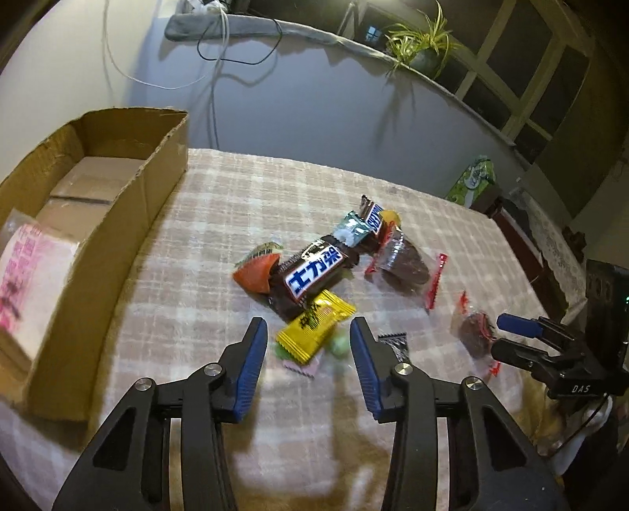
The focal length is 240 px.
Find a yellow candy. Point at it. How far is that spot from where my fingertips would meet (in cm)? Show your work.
Where the fingertips would meet: at (309, 324), depth: about 13.1 cm
Yellow candy: at (302, 337), depth: about 14.0 cm
Ahead = object depth - fingertip depth = 14.0 - 13.1 = 0.9 cm
Right of the fingertips: about -0.4 cm
Down from the fingertips: about 1.1 cm
Distance = sqrt(ahead^2 + right^2 + down^2) = sqrt(0.9^2 + (-0.4)^2 + 1.1^2) = 1.5 cm
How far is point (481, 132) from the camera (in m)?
0.646
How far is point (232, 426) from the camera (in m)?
0.106
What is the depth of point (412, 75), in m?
0.496
